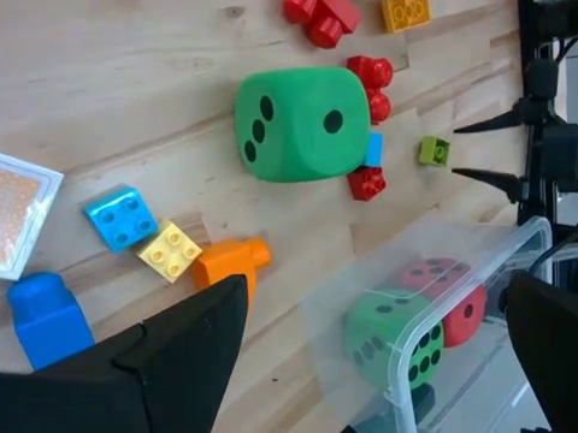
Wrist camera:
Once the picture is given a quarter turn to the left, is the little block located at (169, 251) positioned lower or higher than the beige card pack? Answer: higher
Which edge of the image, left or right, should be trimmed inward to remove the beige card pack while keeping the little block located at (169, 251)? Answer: left
